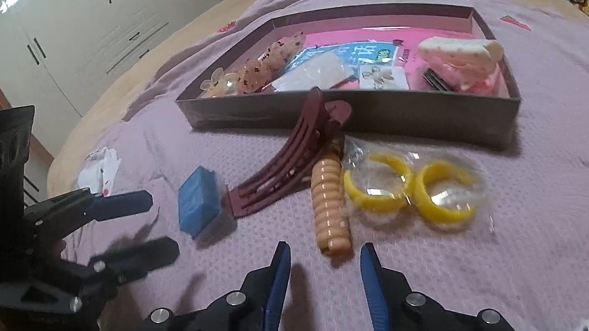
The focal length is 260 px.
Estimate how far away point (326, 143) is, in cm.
15.4
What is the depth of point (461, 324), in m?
0.062
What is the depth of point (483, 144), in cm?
14.7
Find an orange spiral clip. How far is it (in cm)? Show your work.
Location: (333, 236)
Edge pixels: (312, 204), (344, 200)
Apparent size = sqrt((344 - 312)^2 + (204 - 200)^2) = 32 px
Actual size ≈ 1.7 cm
Depth = focal length * actual size / apparent size = 260 * 1.7 / 32 = 13.8 cm
